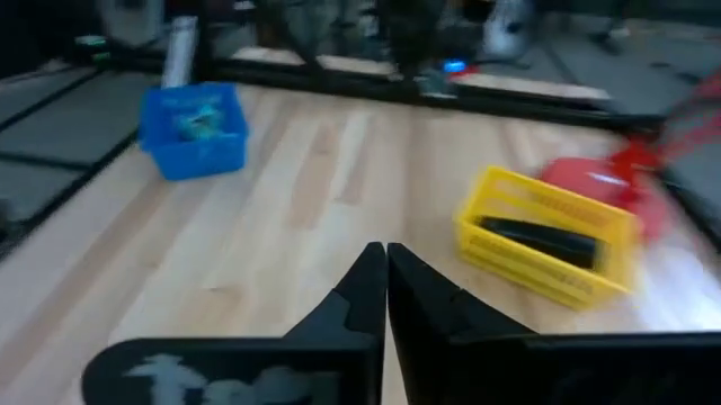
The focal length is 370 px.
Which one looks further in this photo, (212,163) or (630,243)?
(212,163)

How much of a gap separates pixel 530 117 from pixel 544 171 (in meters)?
0.20

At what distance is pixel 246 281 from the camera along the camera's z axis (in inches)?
13.30

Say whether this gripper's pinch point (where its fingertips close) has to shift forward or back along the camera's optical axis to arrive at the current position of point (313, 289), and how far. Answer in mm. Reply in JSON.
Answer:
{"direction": "forward", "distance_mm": 227}

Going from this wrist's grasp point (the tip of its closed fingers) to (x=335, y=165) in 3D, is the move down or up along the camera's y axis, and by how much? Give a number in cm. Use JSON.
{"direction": "up", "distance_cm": 6.8}

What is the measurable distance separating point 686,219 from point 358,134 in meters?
0.43

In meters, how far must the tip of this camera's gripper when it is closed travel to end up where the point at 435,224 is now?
0.31

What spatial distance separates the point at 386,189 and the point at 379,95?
0.25 metres

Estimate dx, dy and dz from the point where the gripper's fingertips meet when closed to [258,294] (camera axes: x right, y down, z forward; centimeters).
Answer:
(-10.2, 6.3, 21.9)

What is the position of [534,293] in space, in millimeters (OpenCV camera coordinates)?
(168, 86, 350)

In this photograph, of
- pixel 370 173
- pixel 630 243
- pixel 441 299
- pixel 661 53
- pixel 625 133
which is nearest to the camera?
pixel 441 299

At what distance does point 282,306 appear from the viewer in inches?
12.64

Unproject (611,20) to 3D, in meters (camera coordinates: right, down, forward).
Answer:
(2.714, -1.977, 3.912)

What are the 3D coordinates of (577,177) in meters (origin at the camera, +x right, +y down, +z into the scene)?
(0.268, -0.032, 0.449)

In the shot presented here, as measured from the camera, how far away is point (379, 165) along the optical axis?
0.49 metres

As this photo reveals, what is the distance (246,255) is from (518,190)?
0.974ft

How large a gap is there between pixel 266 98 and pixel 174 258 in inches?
13.82

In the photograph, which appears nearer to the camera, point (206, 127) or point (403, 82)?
point (206, 127)

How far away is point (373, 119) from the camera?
1.929ft

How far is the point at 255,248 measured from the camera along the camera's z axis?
369 mm

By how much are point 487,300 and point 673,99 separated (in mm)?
3412

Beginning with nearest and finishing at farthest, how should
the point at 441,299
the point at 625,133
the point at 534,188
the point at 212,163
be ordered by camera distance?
the point at 441,299 → the point at 534,188 → the point at 212,163 → the point at 625,133

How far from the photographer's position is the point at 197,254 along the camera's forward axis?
358mm

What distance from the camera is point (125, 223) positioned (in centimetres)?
38.2

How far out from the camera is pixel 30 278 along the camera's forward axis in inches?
12.77

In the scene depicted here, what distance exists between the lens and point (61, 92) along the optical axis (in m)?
2.22
